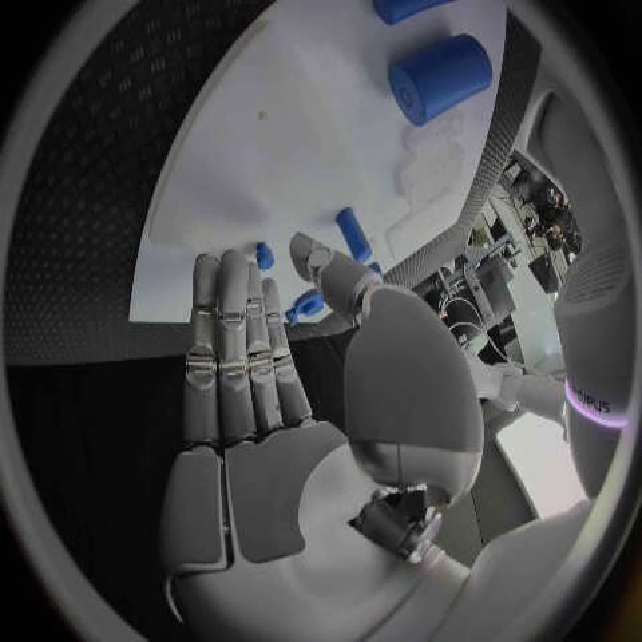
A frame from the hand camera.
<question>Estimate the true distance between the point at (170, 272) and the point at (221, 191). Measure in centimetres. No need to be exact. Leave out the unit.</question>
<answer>7</answer>
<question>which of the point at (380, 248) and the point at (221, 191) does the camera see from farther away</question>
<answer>point at (380, 248)</answer>
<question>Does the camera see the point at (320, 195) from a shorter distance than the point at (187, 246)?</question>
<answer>no</answer>
